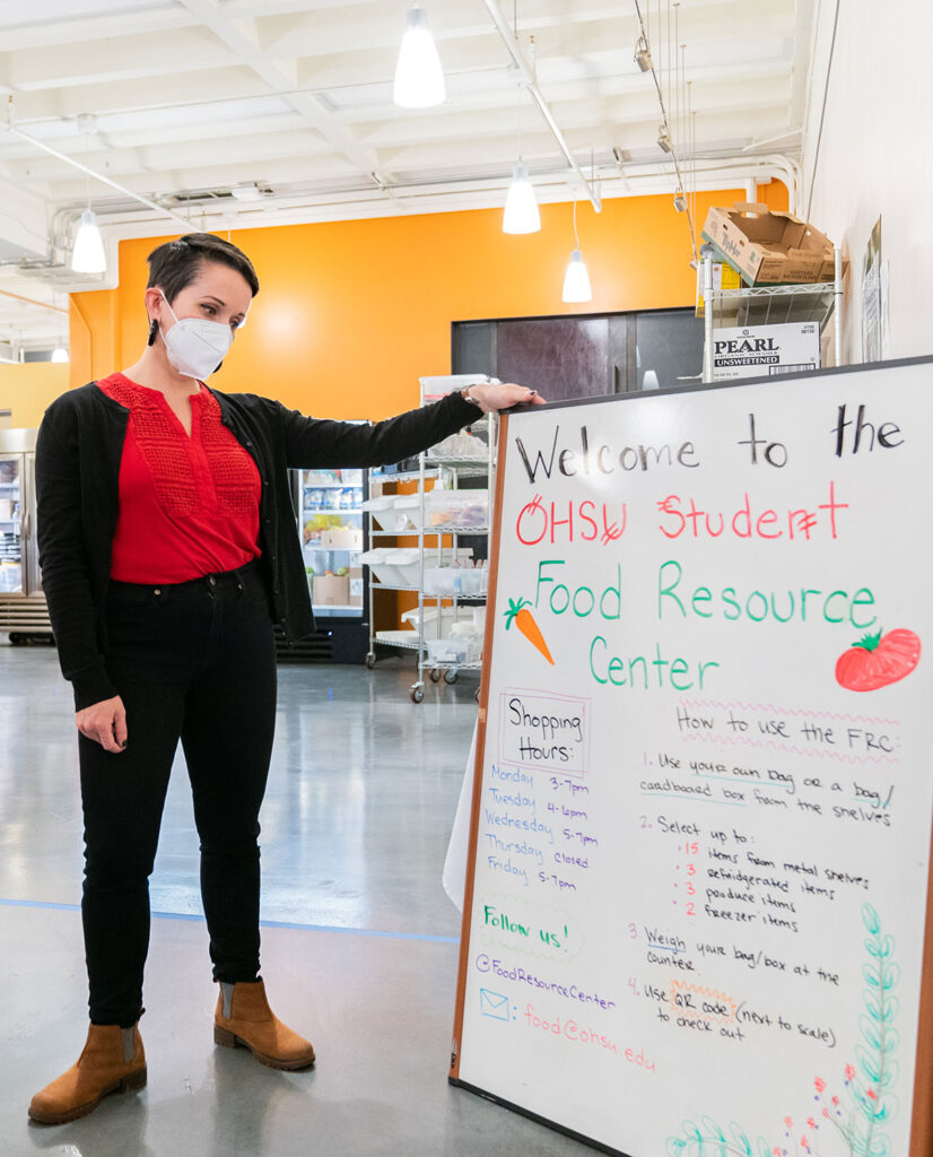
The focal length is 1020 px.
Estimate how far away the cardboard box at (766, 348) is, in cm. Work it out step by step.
Endpoints: (713, 355), (820, 346)
True size ≈ 38.0 cm
Size in the image = sqrt((820 - 713)^2 + (355 - 346)^2) = 107 px
Distance from the camera = focal length * true size / size in the image = 1020 * 38.0 / 107 = 362.2 cm
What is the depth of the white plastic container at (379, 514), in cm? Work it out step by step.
Endpoints: (387, 495), (387, 532)
True size ≈ 28.9 cm
Size in the image = 532 - 495 = 37 px
Distance from the camera = focal length * true size / size in the image = 1020 * 28.9 / 37 = 796.7 cm
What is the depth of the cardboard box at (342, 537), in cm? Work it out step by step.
Endpoints: (320, 536), (362, 540)
True size ≈ 37.5 cm
Size in the image = sqrt((362 - 320)^2 + (540 - 536)^2) = 42 px
Distance from the camera = focal length * true size / size in the image = 1020 * 37.5 / 42 = 910.7 cm
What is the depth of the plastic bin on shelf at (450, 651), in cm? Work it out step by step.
Endpoints: (426, 651), (481, 653)
True size ≈ 37.8 cm
Size in the image = sqrt((481 - 426)^2 + (653 - 651)^2) = 55 px
Distance from the camera = focal length * true size / size in the image = 1020 * 37.8 / 55 = 701.0 cm
